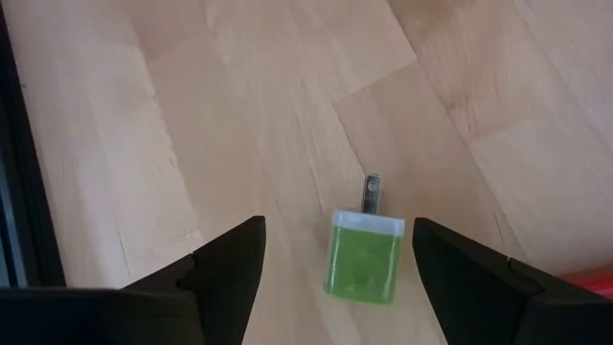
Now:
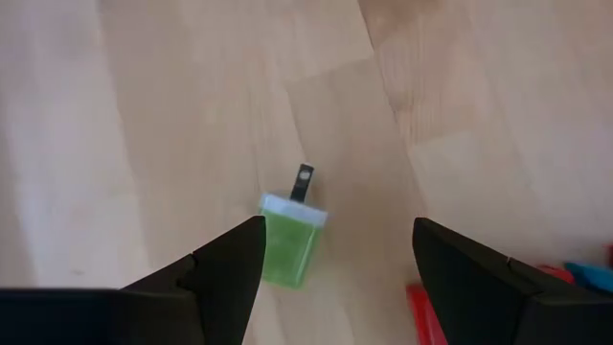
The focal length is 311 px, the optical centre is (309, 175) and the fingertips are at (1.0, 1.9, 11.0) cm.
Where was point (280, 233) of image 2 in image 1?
[361, 247]
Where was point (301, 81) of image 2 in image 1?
[347, 97]
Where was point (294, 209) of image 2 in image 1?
[370, 222]
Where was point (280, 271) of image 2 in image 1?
[355, 286]
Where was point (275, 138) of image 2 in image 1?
[330, 156]
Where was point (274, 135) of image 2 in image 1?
[328, 153]
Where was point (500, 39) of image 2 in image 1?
[552, 18]
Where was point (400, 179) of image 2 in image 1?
[469, 179]
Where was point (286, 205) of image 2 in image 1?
[361, 219]
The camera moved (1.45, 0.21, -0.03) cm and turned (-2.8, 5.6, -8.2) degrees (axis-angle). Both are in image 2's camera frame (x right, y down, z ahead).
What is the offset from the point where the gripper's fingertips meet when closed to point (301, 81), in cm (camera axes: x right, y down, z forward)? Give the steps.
In image 1: (347, 97)
Lens distortion: small
Corrected for the turn = (347, 97) rotated by (2.8, -5.6, 8.2) degrees = (329, 86)
Parallax in x = 329 - 301 = 28 px
Pixels from centre = 329 - 309 = 20 px
Depth = (focal length × move right - pixels from centre × move ahead) / parallax = (311 × 1.45 - 20 × (-0.03)) / 28 = (450.95 - (-0.6)) / 28 = 451.55 / 28 = 16.1 cm
Right of the camera = (x - centre x) × depth / focal length = (301 - 309) × 16.1 / 311 = -0.4 cm
Down from the camera = (y - centre y) × depth / focal length = (81 - 175) × 16.1 / 311 = -4.9 cm
From the fingertips = (right, down, depth) - fingertips = (-0.4, -4.9, 16.1) - (1.0, 1.9, 11.0) = (-1.4, -6.8, 5.1) cm
Between the fingers? no
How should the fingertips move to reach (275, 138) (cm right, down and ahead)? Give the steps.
In image 1: (330, 156)
Lens distortion: small
Corrected for the turn = (330, 156) rotated by (2.8, -5.6, 8.2) degrees = (303, 142)
Parallax in x = 303 - 275 = 28 px
Pixels from centre = 303 - 309 = -6 px
Depth = (focal length × move right - pixels from centre × move ahead) / parallax = (311 × 1.45 - (-6) × (-0.03)) / 28 = (450.95 - 0.18) / 28 = 450.77 / 28 = 16.1 cm
Right of the camera = (x - centre x) × depth / focal length = (275 - 309) × 16.1 / 311 = -1.8 cm
Down from the camera = (y - centre y) × depth / focal length = (138 - 175) × 16.1 / 311 = -1.9 cm
From the fingertips = (right, down, depth) - fingertips = (-1.8, -1.9, 16.1) - (1.0, 1.9, 11.0) = (-2.8, -3.8, 5.1) cm
Between the fingers? no
